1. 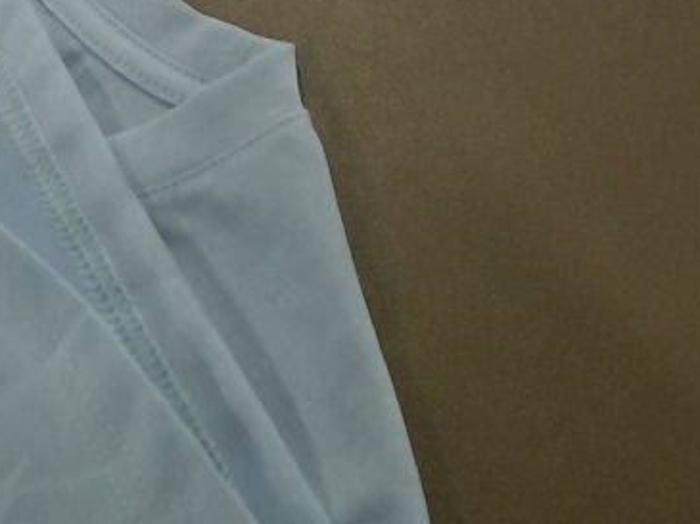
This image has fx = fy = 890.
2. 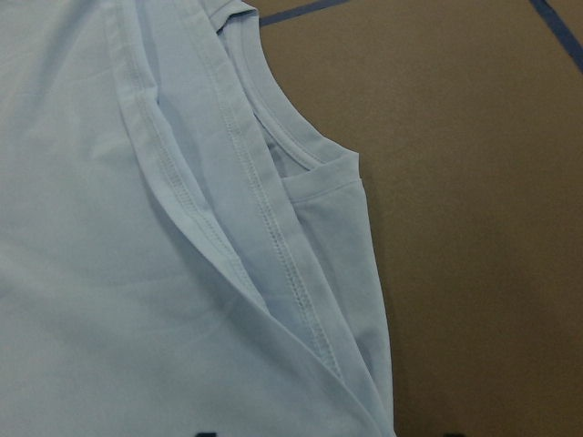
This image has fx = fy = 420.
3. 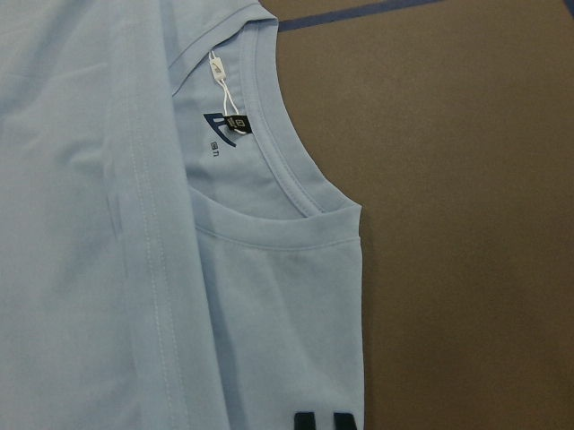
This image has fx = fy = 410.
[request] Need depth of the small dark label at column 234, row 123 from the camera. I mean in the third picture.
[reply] About 0.266 metres
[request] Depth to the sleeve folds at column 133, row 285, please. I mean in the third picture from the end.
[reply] About 0.189 metres
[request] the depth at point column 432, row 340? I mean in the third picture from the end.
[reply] About 0.180 metres
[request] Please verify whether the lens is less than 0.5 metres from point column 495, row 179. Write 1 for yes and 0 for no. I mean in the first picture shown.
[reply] 1
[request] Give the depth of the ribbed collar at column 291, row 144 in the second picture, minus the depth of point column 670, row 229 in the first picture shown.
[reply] 0.083 metres
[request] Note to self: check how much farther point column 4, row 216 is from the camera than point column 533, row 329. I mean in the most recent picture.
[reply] About 0.062 metres
